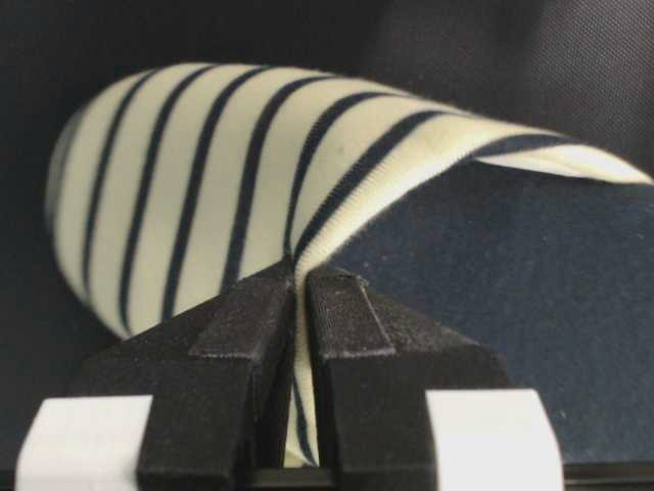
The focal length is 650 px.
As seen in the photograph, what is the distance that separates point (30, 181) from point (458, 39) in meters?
0.161

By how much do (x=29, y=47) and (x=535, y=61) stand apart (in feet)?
0.587

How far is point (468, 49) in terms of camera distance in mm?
224

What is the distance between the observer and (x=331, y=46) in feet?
0.740

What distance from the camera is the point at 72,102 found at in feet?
0.760

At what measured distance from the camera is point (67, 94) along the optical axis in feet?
0.761

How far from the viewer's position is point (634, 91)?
0.734ft

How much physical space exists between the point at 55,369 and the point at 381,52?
0.169 metres

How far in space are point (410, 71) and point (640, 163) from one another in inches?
3.43

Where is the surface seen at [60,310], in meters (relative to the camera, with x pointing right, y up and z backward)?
(-0.096, -0.026, -0.245)

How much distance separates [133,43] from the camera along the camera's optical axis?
9.02 inches

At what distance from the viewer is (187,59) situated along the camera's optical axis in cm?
22.8

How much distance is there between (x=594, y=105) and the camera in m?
0.225

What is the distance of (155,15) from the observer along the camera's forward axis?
0.226 m

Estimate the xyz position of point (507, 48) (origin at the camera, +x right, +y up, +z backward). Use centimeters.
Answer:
(6.6, 6.6, -22.3)

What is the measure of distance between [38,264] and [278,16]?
0.127 meters

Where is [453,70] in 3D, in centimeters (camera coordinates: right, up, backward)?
(4.8, 5.9, -22.5)

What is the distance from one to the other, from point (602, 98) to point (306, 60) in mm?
104
